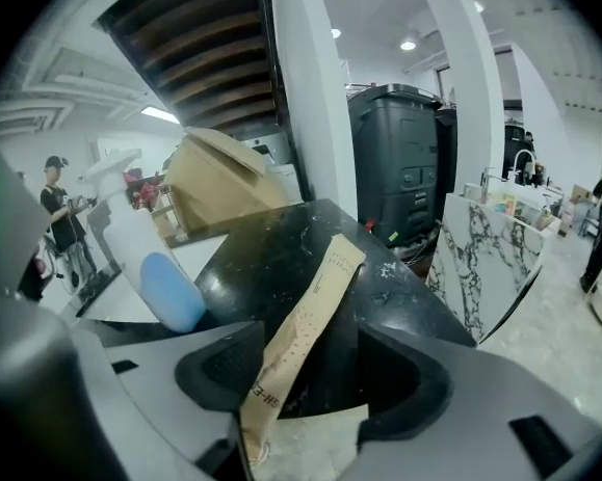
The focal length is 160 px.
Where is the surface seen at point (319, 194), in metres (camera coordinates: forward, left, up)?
(1.184, -0.141, 0.354)

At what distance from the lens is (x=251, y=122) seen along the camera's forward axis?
1.928m

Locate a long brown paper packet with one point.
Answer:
(302, 330)

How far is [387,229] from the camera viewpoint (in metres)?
0.873

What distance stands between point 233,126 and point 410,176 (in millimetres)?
2353

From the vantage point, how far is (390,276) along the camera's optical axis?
158 millimetres

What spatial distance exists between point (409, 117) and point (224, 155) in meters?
0.925

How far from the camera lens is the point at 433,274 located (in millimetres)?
714

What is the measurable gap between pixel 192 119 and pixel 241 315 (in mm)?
2642

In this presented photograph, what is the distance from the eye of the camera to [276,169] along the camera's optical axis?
1.092m

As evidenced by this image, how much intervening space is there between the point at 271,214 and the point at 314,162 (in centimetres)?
81.2

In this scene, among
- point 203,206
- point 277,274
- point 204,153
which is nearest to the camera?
point 277,274

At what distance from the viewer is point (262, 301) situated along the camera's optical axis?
170 mm

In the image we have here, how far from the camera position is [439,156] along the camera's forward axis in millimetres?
750

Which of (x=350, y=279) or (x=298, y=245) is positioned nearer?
(x=350, y=279)

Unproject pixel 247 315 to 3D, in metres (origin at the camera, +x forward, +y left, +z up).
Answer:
(0.155, 0.058, -0.079)

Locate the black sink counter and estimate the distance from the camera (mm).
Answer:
(272, 251), 266 mm

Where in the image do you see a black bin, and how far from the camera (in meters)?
(401, 158), 0.705 meters

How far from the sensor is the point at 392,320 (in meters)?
0.117
